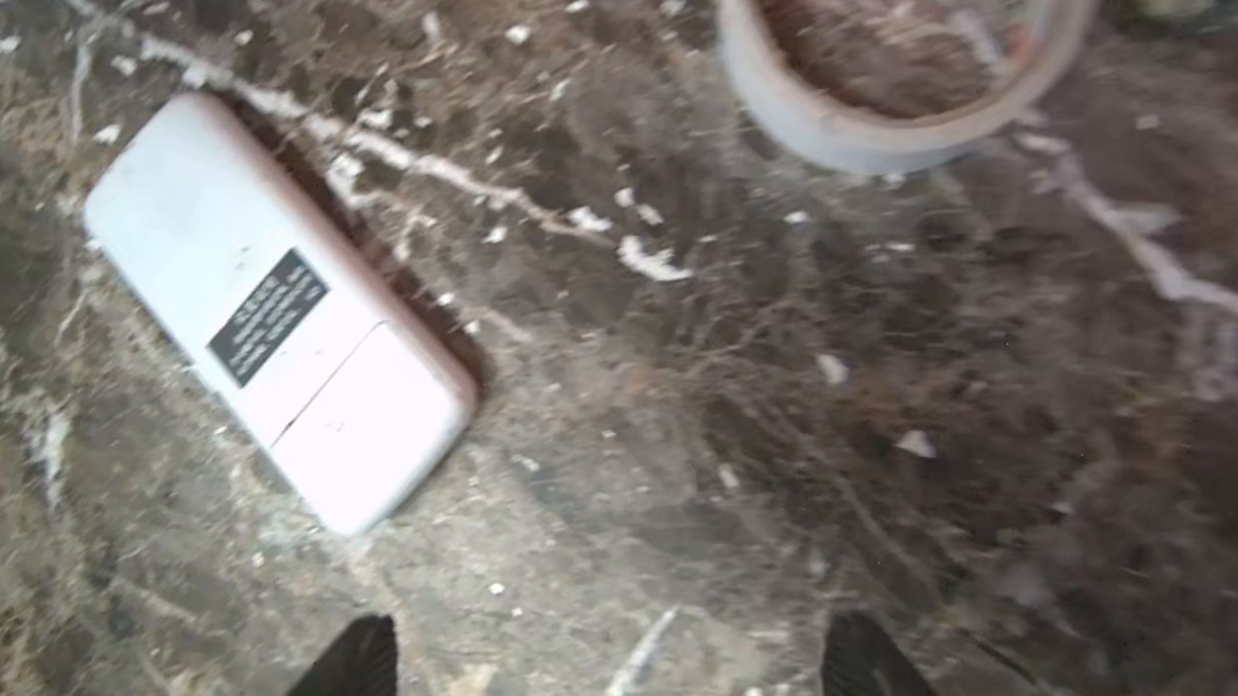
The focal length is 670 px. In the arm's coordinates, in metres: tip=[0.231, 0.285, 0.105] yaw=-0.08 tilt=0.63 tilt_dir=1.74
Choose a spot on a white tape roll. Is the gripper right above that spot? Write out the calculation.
White tape roll: pixel (876, 139)
Spot straight below the gripper: (656, 517)
Gap right in the picture ≈ 0.059 m
Gap up in the picture ≈ 0.091 m
Picture right, in the arm's axes = (cos(yaw), sin(yaw)) = (cos(-0.08), sin(-0.08)) = (0.997, -0.080)
Picture up, in the arm's axes = (-sin(yaw), cos(yaw)) = (0.080, 0.997)
Move = gap right × picture right + gap up × picture up = 0.059 × (0.997, -0.080) + 0.091 × (0.080, 0.997) = (0.066, 0.086) m
Target = tip + move = (0.231, 0.285) + (0.066, 0.086) = (0.297, 0.371) m
Length of the move = √(0.066² + 0.086²) = 0.108 m
Lined up (within 0.02 m)? 0.108 ≥ 0.02, so no
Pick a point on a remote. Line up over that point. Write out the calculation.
Remote: pixel (278, 312)
Spot straight below the gripper: (656, 517)
Gap right in the picture ≈ -0.107 m
Gap up in the picture ≈ 0.054 m
Picture right, in the arm's axes = (cos(yaw), sin(yaw)) = (cos(-0.08), sin(-0.08)) = (0.997, -0.080)
Picture up, in the arm's axes = (-sin(yaw), cos(yaw)) = (0.080, 0.997)
Move = gap right × picture right + gap up × picture up = -0.107 × (0.997, -0.080) + 0.054 × (0.080, 0.997) = (-0.102, 0.062) m
Target = tip + move = (0.231, 0.285) + (-0.102, 0.062) = (0.129, 0.347) m
Length of the move = √((-0.102)² + 0.062²) = 0.119 m
Lined up before moving (within 0.02 m)? 0.119 ≥ 0.02, so no
